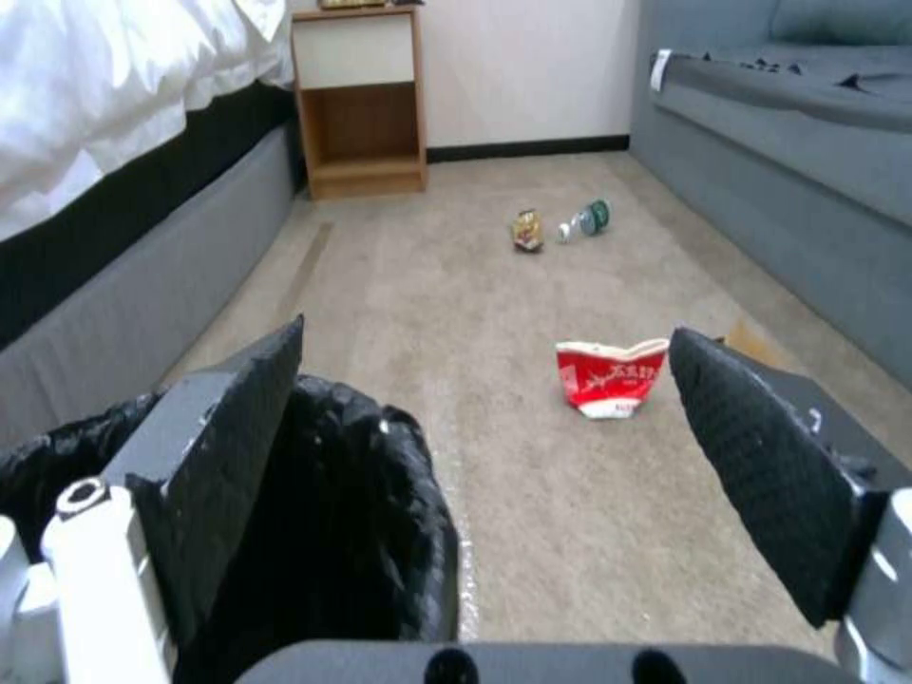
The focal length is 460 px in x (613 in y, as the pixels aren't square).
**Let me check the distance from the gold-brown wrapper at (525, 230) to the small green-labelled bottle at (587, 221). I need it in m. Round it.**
I'd say 0.16 m.

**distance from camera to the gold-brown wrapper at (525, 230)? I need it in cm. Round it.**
Around 125 cm.

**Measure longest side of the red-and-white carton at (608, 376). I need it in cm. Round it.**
It comes to about 15 cm.

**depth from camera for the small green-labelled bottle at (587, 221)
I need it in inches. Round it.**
It's 48 in away.

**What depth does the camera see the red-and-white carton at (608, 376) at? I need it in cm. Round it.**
Somewhere near 70 cm.

